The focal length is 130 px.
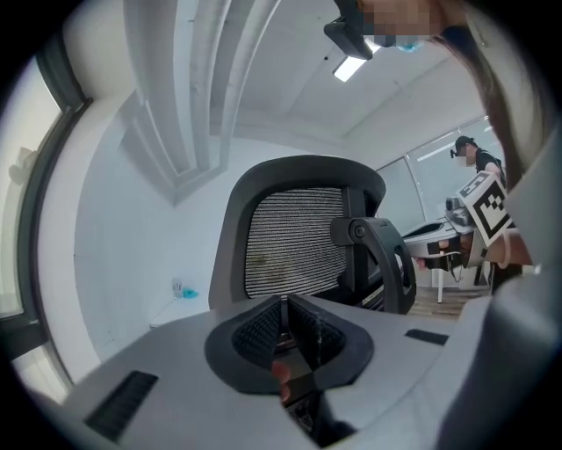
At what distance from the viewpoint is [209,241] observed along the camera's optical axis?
109.4 cm

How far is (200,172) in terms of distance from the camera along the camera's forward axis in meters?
1.162

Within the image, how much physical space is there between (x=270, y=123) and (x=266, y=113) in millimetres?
146

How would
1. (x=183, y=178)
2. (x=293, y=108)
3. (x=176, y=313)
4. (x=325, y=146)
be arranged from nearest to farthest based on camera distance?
1. (x=176, y=313)
2. (x=183, y=178)
3. (x=293, y=108)
4. (x=325, y=146)

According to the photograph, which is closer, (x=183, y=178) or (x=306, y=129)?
(x=183, y=178)

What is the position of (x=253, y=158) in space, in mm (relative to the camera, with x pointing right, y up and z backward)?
(-340, 805, -1451)

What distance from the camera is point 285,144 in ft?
5.595

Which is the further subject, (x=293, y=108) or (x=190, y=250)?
(x=293, y=108)

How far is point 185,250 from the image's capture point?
98.9cm

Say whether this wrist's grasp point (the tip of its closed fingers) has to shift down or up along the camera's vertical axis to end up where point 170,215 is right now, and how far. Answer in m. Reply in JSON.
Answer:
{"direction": "up", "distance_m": 0.148}

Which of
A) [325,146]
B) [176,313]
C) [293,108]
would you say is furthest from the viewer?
[325,146]

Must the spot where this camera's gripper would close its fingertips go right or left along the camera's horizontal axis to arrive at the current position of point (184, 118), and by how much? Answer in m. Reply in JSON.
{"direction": "left", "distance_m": 0.698}

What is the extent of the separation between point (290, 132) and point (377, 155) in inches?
66.52

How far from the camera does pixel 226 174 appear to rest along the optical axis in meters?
1.279

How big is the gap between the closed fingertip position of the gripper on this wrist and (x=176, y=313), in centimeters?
125.2

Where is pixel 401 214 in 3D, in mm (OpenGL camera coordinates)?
(2198, 213, -1942)

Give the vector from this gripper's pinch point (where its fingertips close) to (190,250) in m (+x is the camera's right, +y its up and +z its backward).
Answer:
(-0.796, -0.159, -0.898)

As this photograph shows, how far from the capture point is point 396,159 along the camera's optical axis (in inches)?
72.78

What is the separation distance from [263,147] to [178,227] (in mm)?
1344

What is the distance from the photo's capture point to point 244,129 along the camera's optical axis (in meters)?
1.469

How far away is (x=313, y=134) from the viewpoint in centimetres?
189.7

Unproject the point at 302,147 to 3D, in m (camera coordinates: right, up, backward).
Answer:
(0.312, 1.210, -1.832)

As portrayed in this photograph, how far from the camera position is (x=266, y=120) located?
1.583m

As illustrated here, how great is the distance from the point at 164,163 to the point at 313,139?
2.118 m

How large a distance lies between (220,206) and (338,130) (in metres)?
2.221

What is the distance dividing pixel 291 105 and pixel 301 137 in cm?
52.2
